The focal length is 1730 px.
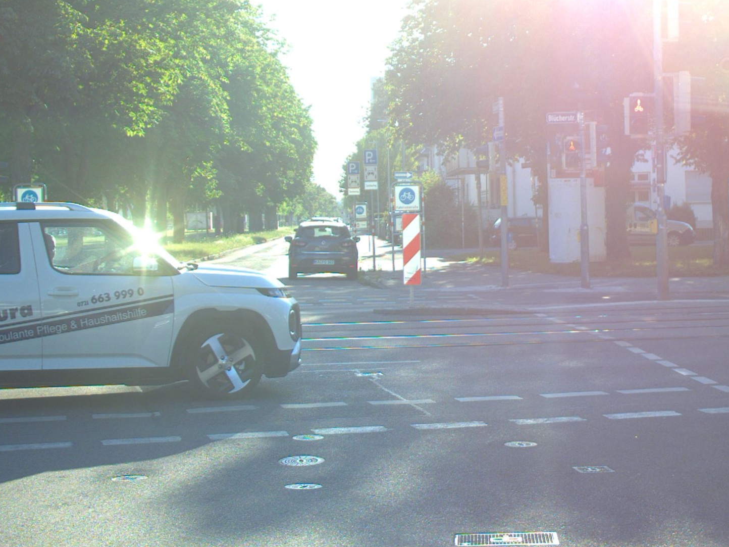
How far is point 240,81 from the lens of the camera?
263 feet

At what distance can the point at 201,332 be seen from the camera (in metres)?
13.6

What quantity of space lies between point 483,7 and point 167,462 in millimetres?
33832

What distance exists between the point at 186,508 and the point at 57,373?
4376 millimetres

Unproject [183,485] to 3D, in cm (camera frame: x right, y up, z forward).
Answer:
(-104, -121, 998)

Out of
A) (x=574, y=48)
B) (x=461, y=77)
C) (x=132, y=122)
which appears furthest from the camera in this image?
(x=132, y=122)

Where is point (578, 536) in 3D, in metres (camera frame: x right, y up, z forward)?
(1.02, -1.24, 8.24)

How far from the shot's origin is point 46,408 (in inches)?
534

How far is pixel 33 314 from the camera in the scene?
13353 millimetres

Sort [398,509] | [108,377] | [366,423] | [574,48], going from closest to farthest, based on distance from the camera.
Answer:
[398,509]
[366,423]
[108,377]
[574,48]

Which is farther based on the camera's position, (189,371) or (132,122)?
(132,122)

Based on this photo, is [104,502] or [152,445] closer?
[104,502]

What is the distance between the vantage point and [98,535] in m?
8.46

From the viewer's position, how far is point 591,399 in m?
13.4

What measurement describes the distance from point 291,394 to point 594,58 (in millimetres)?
24373

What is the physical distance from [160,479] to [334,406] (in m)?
3.22

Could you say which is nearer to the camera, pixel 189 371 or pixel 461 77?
pixel 189 371

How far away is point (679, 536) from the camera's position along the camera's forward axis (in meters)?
8.21

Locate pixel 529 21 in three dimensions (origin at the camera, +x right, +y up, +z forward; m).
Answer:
(3.58, 5.45, 37.54)

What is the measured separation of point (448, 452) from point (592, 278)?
25.1 metres

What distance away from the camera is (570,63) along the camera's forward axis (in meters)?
37.9

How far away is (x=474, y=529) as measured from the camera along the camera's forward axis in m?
8.52

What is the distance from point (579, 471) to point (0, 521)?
337 centimetres
